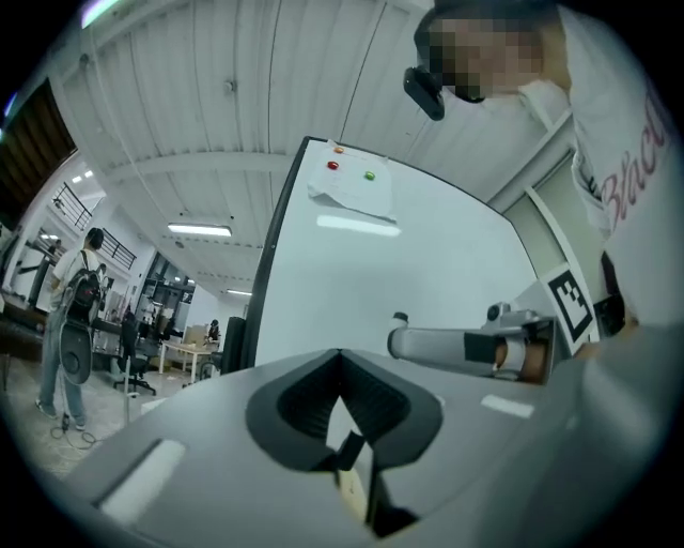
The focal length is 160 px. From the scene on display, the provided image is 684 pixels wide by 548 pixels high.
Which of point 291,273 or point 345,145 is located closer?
point 291,273

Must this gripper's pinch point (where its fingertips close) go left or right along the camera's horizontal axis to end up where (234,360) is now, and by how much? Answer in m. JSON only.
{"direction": "left", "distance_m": 0.130}

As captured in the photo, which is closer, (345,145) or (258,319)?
(258,319)

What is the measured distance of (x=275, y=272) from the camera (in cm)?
22.1

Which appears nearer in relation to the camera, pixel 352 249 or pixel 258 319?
pixel 258 319

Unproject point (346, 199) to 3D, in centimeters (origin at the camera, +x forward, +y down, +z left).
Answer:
(32.2, -15.6, -1.2)

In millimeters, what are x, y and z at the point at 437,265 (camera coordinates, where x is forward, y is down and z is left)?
(309, -16, -202)

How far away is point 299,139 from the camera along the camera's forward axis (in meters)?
1.283

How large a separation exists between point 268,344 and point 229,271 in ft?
14.769

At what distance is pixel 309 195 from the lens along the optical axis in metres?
0.304

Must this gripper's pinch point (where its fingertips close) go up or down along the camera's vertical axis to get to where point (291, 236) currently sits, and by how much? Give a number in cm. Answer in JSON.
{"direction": "up", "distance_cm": 11.5}

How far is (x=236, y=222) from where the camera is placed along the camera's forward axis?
227.4 centimetres

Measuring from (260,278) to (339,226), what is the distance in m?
0.163

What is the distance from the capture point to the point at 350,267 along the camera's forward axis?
0.256m

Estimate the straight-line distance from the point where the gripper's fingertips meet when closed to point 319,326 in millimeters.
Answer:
105

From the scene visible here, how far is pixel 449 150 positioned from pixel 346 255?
196.8 centimetres

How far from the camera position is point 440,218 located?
15.42 inches

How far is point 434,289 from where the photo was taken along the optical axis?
28.0 centimetres

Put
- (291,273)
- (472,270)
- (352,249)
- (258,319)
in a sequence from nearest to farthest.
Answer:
1. (258,319)
2. (291,273)
3. (352,249)
4. (472,270)

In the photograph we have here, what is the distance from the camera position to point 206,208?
6.362 feet

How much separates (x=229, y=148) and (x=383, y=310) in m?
2.128

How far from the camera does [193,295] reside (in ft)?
11.490

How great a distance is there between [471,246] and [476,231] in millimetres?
106

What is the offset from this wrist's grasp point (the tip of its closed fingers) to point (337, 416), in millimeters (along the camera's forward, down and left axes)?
(52, 125, 13)

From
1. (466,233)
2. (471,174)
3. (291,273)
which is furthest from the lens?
(471,174)

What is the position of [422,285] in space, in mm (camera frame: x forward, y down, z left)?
(277, 22, -149)

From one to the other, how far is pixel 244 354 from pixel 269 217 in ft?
8.136
